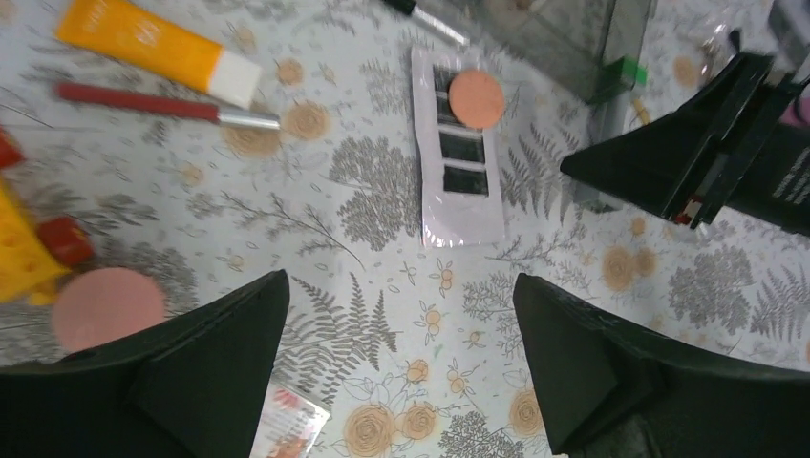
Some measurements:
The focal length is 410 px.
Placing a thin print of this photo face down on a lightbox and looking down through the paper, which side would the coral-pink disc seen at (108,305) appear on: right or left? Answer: right
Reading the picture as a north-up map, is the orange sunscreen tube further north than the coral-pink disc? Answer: yes
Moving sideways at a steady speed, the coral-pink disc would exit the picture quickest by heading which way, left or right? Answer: left
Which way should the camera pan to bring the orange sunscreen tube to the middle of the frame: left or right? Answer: left
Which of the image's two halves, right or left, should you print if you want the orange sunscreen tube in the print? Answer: left
